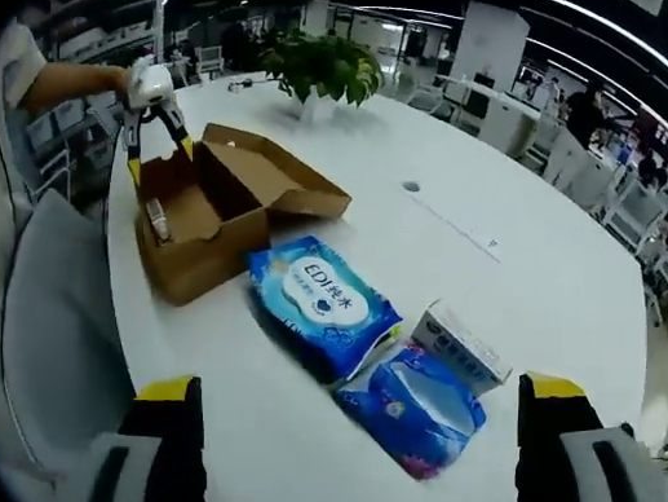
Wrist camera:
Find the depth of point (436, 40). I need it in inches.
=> 164.3in
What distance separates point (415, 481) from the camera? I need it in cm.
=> 19.1cm
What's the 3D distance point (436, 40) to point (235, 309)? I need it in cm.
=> 631.9cm
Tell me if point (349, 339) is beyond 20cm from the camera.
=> yep
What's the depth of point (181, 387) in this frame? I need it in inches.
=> 3.3in
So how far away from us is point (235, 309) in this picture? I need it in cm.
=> 32.7cm
